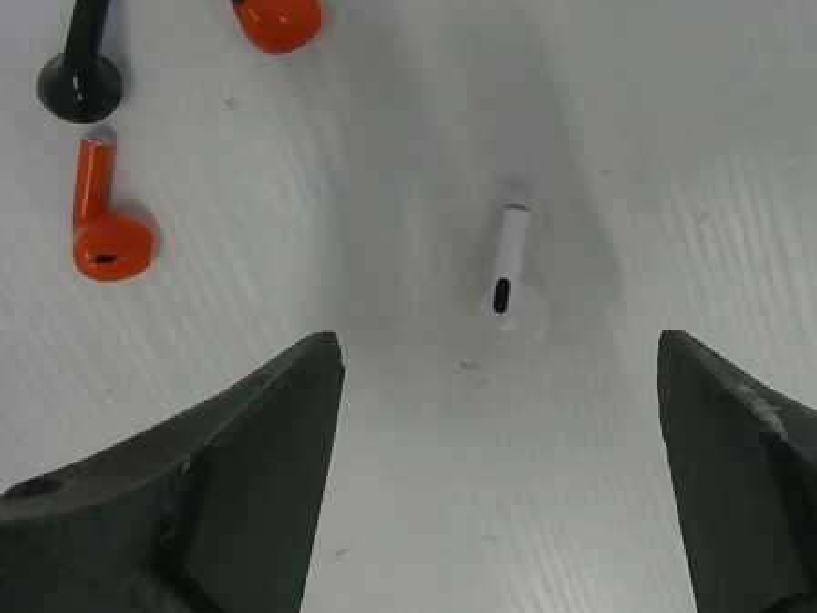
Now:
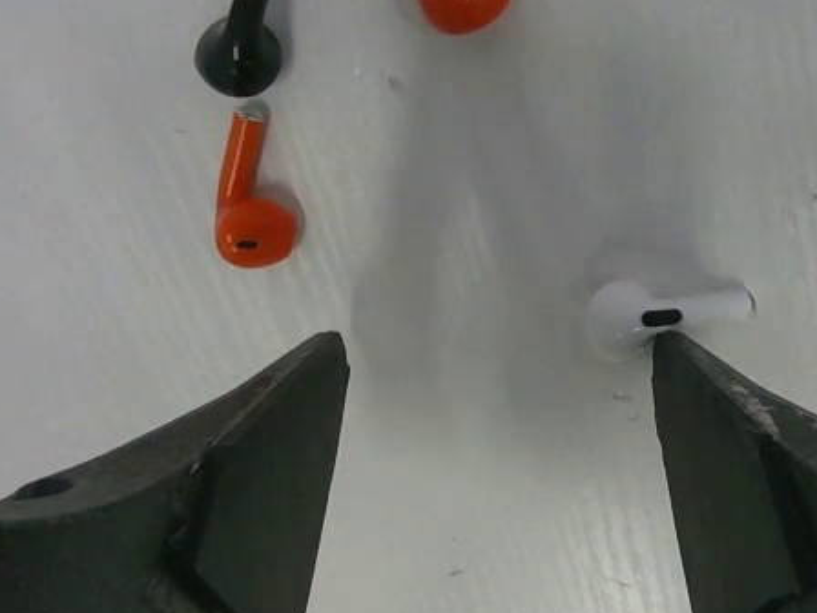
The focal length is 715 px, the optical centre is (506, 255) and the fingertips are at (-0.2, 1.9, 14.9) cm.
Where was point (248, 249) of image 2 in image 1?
[107, 263]
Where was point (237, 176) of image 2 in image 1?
[90, 196]
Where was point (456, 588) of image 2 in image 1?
[345, 567]
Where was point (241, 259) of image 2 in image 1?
[101, 274]
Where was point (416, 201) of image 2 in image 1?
[264, 207]
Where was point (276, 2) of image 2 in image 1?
[110, 35]
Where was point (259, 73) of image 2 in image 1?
[102, 100]
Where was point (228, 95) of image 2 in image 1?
[74, 122]
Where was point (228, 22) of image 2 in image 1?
[65, 57]
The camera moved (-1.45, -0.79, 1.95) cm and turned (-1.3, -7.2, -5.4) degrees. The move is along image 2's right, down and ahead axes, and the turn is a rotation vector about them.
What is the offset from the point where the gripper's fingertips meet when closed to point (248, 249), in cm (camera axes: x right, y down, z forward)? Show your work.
Same point in image 1: (107, 263)
Lens distortion: small
With the camera's turn undone = (107, 263) rotated by (1.3, 7.2, 5.4) degrees = (219, 215)
Parallax in y = 215 - 249 = -34 px
Pixels from centre = 215 - 255 = -40 px
Depth = (focal length * move down - pixels from centre * move ahead) / parallax = (715 * (-0.79) - (-40) * 1.95) / (-34) = (-564.85 - (-78)) / (-34) = -486.85 / (-34) = 14.3 cm
Right of the camera = (x - centre x) * depth / focal length = (248 - 506) * 14.3 / 715 = -5.2 cm
Down from the camera = (y - centre y) * depth / focal length = (249 - 255) * 14.3 / 715 = -0.1 cm
Offset = (right, down, depth) - fingertips = (-5.2, -0.1, 14.3) - (-0.2, 1.9, 14.9) = (-5.0, -2.0, -0.6) cm
If I closed now, would that point be between the fingertips? maybe
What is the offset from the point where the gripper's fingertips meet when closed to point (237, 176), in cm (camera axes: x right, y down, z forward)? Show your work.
Same point in image 1: (90, 196)
Lens distortion: small, but the point shifts too little to triangulate reliably
Depth by eye ~ 14.6 cm
Right of the camera = (x - centre x) * depth / focal length = (237 - 506) * 14.6 / 715 = -5.5 cm
Down from the camera = (y - centre y) * depth / focal length = (176 - 255) * 14.6 / 715 = -1.6 cm
Offset = (right, down, depth) - fingertips = (-5.5, -1.6, 14.6) - (-0.2, 1.9, 14.9) = (-5.3, -3.5, -0.3) cm
If I closed now, would that point be between the fingertips? no
